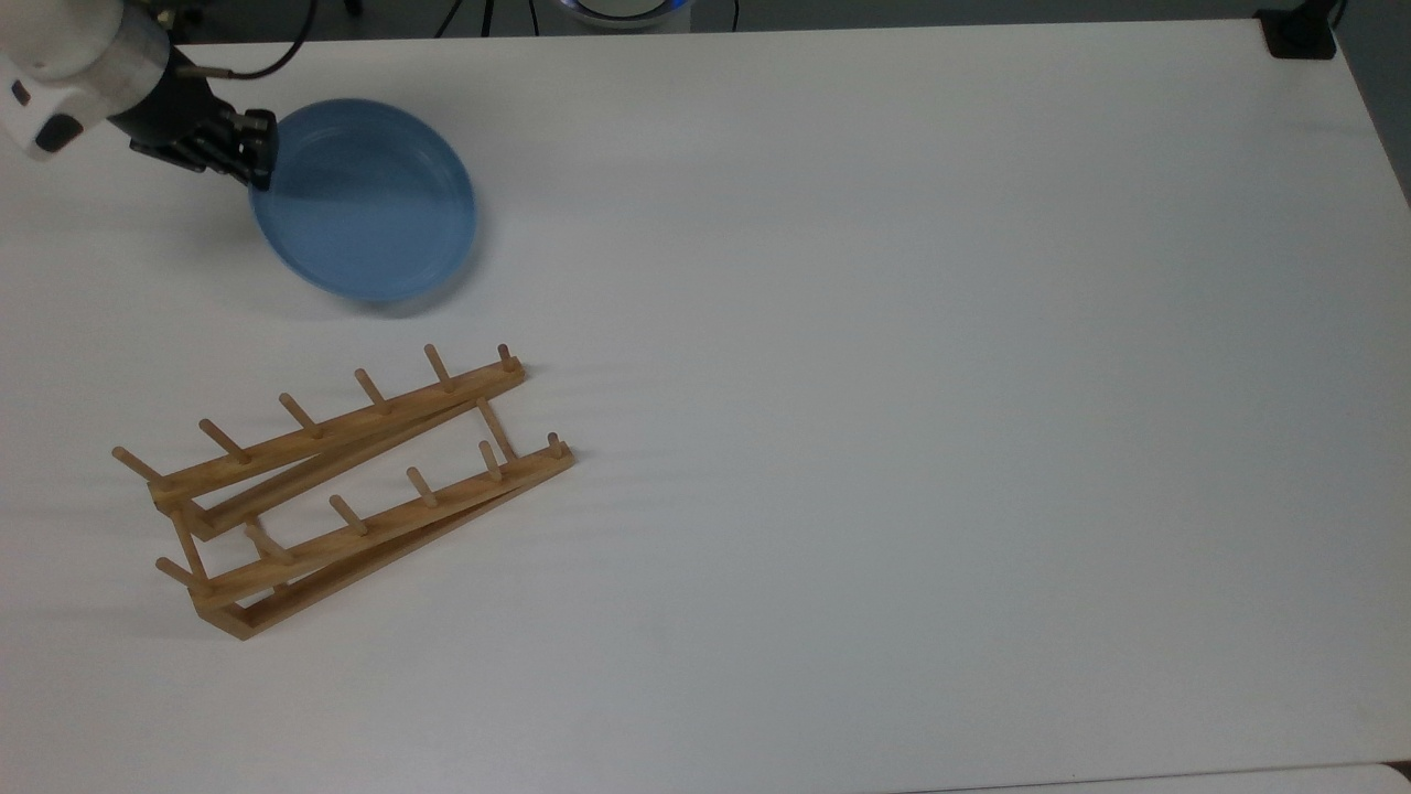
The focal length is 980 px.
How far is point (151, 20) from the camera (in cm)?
69.6
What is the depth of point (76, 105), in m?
0.678
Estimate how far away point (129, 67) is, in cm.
67.9
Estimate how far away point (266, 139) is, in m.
0.790
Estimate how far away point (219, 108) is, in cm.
77.0
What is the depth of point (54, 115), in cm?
67.6
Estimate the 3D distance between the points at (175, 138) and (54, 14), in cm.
13.9
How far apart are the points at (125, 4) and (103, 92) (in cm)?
6.1
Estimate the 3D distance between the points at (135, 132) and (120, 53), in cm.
8.6
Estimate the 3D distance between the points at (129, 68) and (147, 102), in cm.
4.0
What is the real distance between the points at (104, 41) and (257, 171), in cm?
20.6
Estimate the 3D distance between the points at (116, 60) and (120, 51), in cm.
0.7
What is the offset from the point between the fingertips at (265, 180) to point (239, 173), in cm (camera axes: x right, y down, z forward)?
-0.9, 0.1, -3.0
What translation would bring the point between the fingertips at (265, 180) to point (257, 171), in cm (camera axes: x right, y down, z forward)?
0.8, 0.0, -3.3
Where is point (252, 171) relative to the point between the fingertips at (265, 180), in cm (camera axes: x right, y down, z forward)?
0.9, 0.2, -4.4
